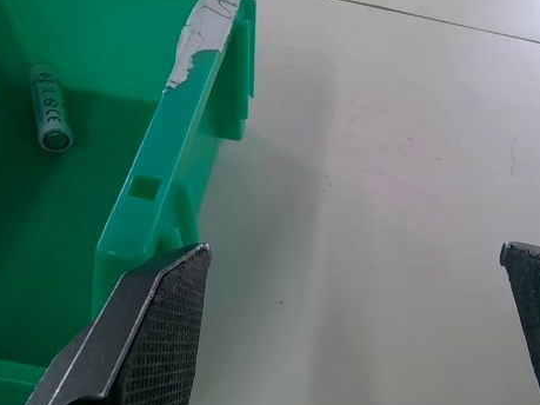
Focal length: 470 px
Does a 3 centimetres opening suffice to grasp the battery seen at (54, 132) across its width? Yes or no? yes
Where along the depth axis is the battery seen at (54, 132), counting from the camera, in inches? I'd say 7.7 inches.
